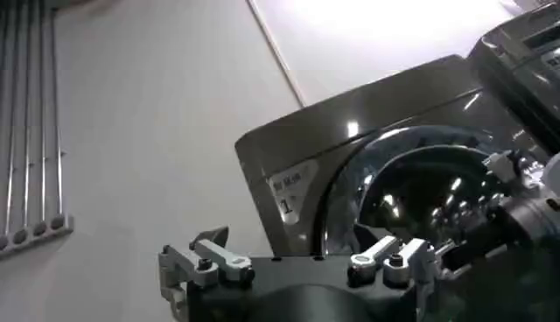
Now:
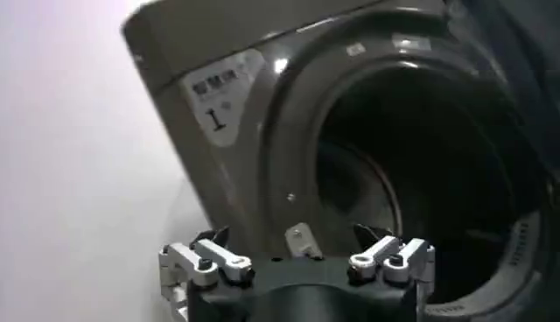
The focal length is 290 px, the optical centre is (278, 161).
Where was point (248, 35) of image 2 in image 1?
[310, 149]
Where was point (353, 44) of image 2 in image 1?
[386, 150]
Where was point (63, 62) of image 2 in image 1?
[188, 137]
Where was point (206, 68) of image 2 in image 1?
[283, 172]
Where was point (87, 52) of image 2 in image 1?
[204, 129]
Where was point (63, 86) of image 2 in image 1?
[186, 154]
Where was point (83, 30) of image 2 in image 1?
[202, 113]
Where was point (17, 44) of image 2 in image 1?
[162, 126]
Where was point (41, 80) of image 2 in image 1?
[174, 150]
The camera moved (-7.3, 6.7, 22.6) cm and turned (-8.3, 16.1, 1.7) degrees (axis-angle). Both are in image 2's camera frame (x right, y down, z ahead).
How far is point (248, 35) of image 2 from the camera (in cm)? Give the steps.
In image 1: (310, 149)
Lens distortion: small
Without the rotation = (310, 149) rotated by (8.3, -16.1, -1.7) degrees = (227, 106)
Parallax in y = 106 - 35 = 71 px
Pixels from centre = 106 - 161 = -55 px
Depth = (focal length * move down - pixels from centre * move ahead) / parallax = (290 * 6.7 - (-55) * 22.6) / 71 = (1943 - (-1243)) / 71 = 3186 / 71 = 44.9 cm
